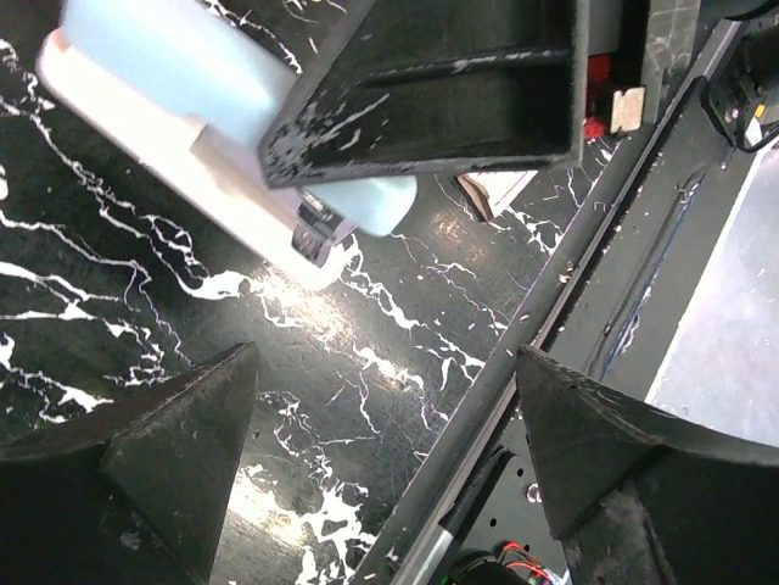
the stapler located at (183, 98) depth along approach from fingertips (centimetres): 4
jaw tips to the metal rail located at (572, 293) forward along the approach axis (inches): 7
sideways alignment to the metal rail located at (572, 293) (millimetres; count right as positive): +154
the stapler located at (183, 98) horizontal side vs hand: left
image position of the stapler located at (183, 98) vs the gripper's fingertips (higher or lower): higher
